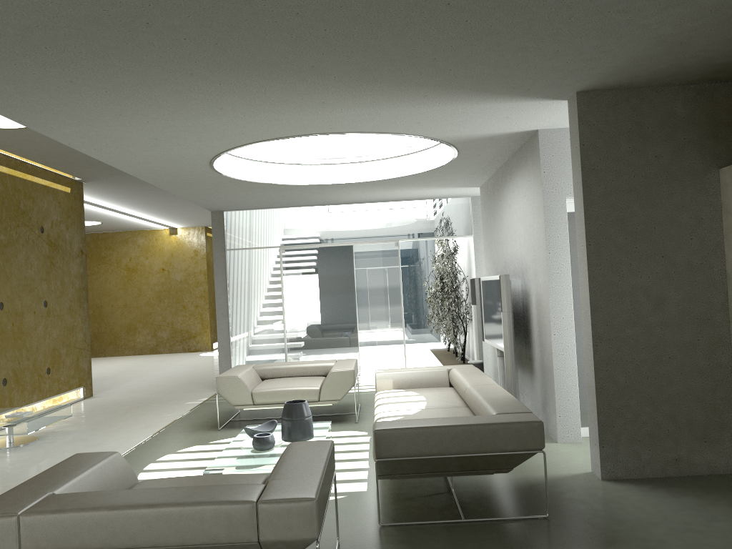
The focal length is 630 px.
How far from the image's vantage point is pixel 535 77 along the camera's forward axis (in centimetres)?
407

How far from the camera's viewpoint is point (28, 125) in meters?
4.49

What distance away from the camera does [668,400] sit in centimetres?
437

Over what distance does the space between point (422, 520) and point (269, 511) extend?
5.04ft

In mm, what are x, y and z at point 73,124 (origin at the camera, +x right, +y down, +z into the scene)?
(-2094, -1071, 4535)

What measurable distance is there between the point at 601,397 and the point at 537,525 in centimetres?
116

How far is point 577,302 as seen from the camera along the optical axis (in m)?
5.61

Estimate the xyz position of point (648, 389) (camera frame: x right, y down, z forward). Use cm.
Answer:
(195, 80, 438)

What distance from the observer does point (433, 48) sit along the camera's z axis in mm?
3471

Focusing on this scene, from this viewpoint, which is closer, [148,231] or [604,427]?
[604,427]

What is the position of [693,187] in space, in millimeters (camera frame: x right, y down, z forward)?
(2272, -603, 4404)

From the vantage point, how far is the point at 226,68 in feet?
11.8

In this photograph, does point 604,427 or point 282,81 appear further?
point 604,427

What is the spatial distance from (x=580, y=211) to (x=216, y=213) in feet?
20.7

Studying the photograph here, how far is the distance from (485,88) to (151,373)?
33.0 feet

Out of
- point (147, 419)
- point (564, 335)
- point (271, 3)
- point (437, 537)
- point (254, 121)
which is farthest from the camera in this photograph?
point (147, 419)

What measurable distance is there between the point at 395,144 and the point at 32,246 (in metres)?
4.97

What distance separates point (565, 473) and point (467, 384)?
1034 millimetres

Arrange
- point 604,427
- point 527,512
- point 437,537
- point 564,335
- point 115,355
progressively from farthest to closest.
point 115,355 > point 564,335 > point 604,427 > point 527,512 > point 437,537

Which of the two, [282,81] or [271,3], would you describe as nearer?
[271,3]

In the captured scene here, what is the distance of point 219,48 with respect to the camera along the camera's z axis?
3.29 meters

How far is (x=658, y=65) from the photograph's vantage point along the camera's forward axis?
3.97 metres

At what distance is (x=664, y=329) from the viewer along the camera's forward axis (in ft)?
14.4
